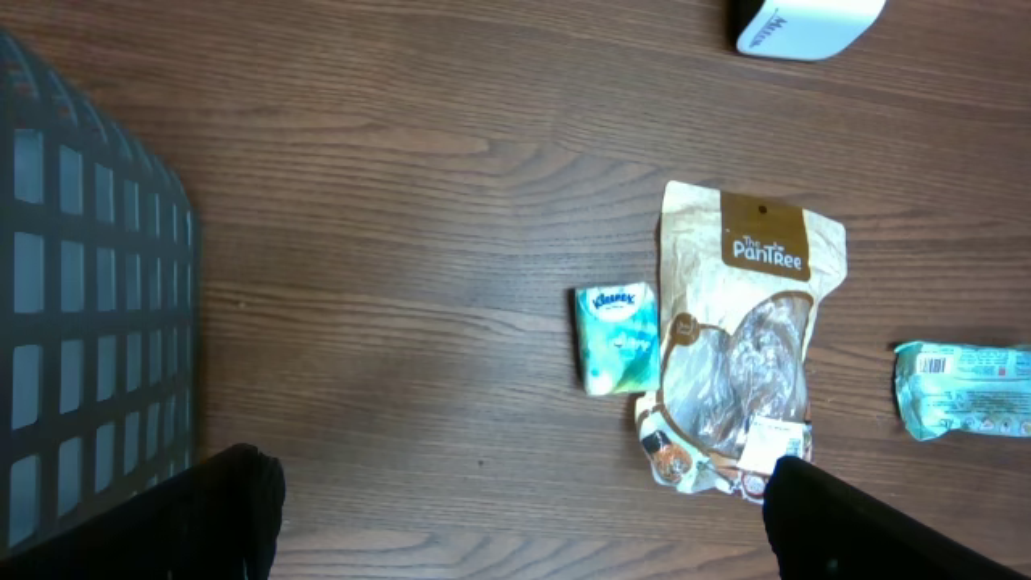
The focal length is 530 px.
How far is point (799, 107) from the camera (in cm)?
42.1
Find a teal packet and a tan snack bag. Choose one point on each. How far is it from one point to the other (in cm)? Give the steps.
Teal packet: at (960, 384), depth ≈ 40.2 cm
Tan snack bag: at (753, 266), depth ≈ 37.8 cm
Offset across the image ≈ 19.6 cm
Depth offset = 40.2 - 37.8 = 2.4 cm
Distance = √(offset across the image² + depth offset²) = √(19.6² + 2.4²) = 19.7 cm
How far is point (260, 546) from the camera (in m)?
0.092
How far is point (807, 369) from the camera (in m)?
0.415
